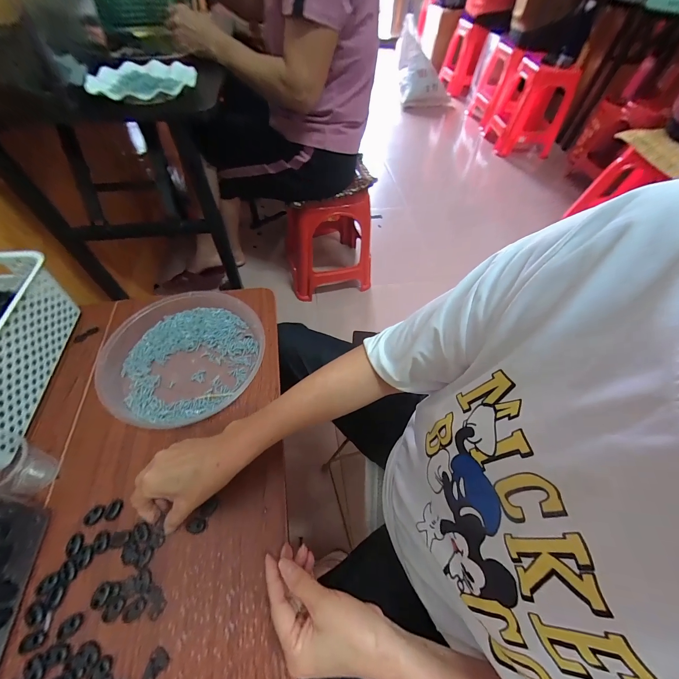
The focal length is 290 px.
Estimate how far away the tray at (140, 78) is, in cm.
54.2
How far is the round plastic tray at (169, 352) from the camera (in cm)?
45.8
